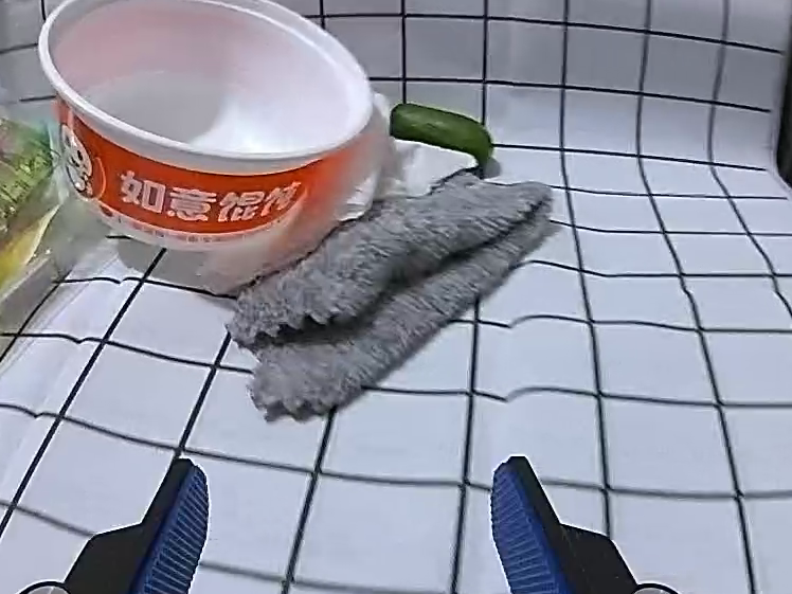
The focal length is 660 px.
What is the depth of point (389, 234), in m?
0.25
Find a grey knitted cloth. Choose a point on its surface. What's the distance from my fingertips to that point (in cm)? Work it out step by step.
Where the fingertips would meet: at (354, 488), depth ≈ 12.9 cm
Grey knitted cloth: at (324, 324), depth ≈ 23.4 cm
Forward = object depth - fingertip depth = 23.4 - 12.9 = 10.5 cm
Right of the fingertips ≈ -1.0 cm
Down from the fingertips ≈ -3.1 cm
Distance = √(forward² + right² + down²) = √(10.5² + (-1.0)² + (-3.1)²) = 11.0 cm
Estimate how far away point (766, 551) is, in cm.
16.5
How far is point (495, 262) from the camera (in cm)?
27.4
